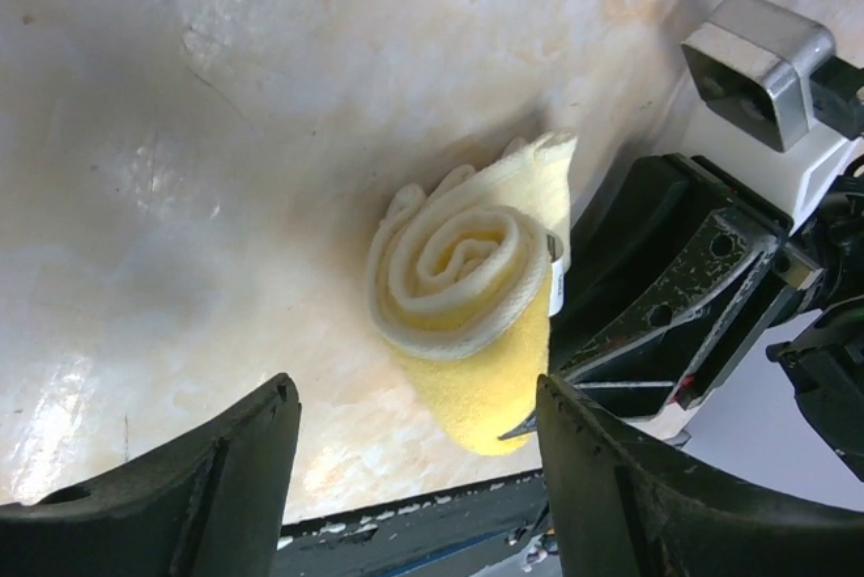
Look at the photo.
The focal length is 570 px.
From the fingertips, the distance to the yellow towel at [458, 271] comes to three centimetres.
